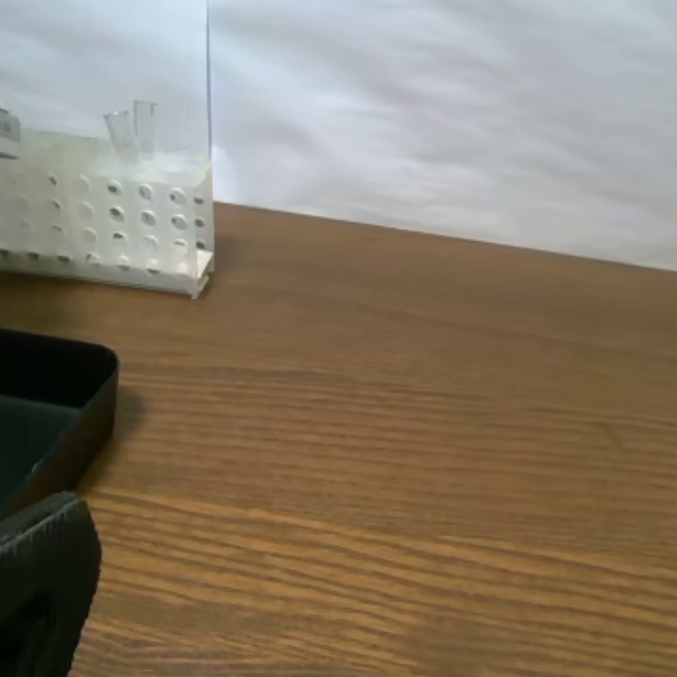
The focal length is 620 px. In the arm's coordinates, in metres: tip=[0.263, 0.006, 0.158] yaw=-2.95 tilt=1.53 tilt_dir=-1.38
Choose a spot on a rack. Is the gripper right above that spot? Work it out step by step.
Rack: at (85, 224)
Where the gripper would land: below the image
Error right in the image ≈ -0.219 m
Error up in the image ≈ 0.351 m
Image right, in the arm's axes = (cos(yaw), sin(yaw)) = (cos(-2.95), sin(-2.95)) = (-0.982, -0.190)
Image up, in the arm's axes = (-sin(yaw), cos(yaw)) = (0.190, -0.982)
Move = error right × image right + error up × image up = -0.219 × (-0.982, -0.190) + 0.351 × (0.190, -0.982) = (0.282, -0.303) m
New position = tip + move = (0.263, 0.006) + (0.282, -0.303) = (0.545, -0.297) m
Distance to move = √(0.282² + (-0.303)²) = 0.414 m
Lined up (within 0.02 m)? 0.414 ≥ 0.02, so no
